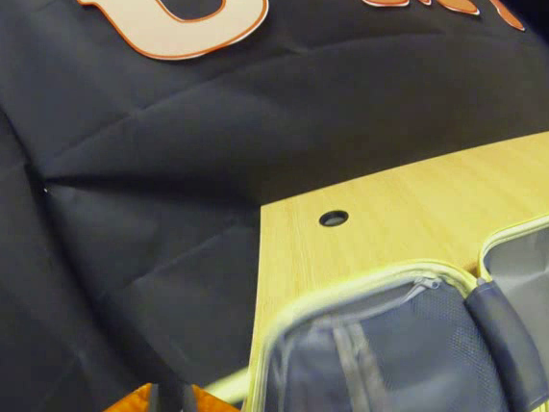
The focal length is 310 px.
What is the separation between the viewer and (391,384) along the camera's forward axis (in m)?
0.241

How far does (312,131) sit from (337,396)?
52.4 centimetres

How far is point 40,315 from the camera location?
484 millimetres

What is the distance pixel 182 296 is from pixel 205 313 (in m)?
0.087

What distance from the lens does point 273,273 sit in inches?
16.37

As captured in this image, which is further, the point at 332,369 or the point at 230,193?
the point at 230,193

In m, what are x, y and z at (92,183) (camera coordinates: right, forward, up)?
(-0.404, 0.610, 0.072)

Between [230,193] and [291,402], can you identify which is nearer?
[291,402]

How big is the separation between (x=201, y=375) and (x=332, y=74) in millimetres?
991

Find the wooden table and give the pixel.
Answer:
[420, 201]

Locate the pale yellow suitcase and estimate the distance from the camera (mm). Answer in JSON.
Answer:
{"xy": [381, 384], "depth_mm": 245}

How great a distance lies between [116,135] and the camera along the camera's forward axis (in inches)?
22.34

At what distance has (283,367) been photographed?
28.9 centimetres

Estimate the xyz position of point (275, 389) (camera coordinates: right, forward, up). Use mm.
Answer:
(15, 259, -202)

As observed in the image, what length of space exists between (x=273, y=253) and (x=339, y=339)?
19.3 centimetres

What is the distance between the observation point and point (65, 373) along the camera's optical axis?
0.480 meters

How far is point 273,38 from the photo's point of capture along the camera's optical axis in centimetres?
50.1

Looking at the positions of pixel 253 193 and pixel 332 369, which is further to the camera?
pixel 253 193

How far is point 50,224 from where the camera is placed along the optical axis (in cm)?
58.9
